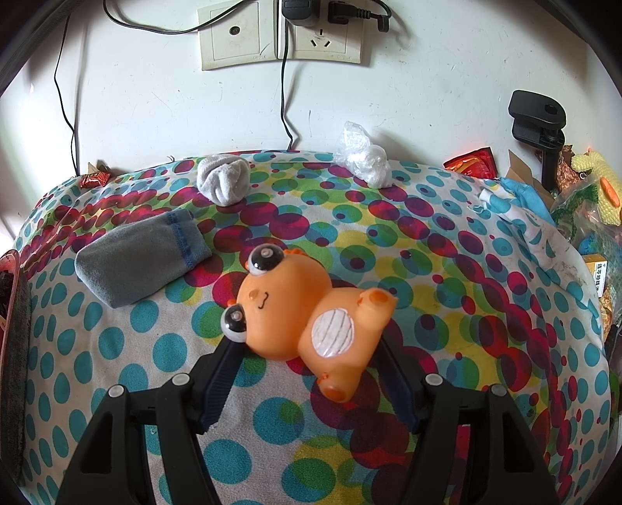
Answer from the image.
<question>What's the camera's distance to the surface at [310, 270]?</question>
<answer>Close to 10.2 cm.</answer>
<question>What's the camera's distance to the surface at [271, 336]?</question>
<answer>Close to 9.2 cm.</answer>
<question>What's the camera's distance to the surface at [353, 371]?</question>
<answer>Close to 7.9 cm.</answer>
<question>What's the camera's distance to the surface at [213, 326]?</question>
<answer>Close to 12.9 cm.</answer>
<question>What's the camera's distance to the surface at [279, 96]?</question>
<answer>Close to 21.3 cm.</answer>
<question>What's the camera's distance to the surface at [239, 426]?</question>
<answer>Close to 9.5 cm.</answer>
